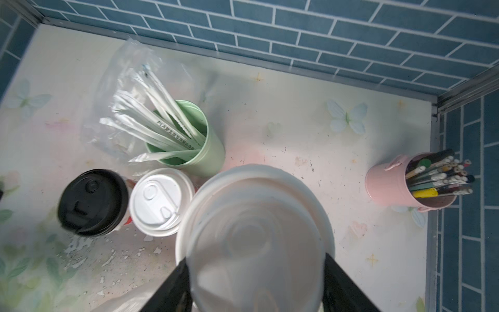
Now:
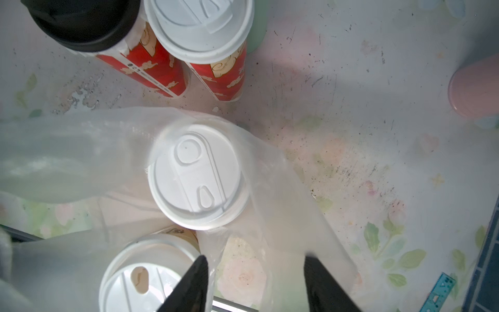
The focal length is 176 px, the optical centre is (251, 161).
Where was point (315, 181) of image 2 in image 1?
hidden
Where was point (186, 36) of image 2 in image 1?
[153, 230]
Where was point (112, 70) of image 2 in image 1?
hidden
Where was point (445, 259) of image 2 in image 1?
out of view
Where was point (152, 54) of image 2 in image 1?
hidden
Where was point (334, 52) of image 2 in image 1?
[276, 167]
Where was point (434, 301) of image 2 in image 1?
out of view
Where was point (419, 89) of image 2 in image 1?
[343, 187]
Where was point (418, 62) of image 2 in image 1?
[338, 167]
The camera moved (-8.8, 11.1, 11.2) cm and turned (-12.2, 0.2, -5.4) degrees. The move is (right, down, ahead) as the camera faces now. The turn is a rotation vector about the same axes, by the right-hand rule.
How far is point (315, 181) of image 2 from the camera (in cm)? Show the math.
Match in image 1: hidden, so can't triangulate
Depth ≈ 32.1 cm
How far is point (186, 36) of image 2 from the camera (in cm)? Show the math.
Match in image 1: (153, 230)
Lens distortion: small, but non-square pixels can throw off triangulation
Depth ≈ 13.5 cm
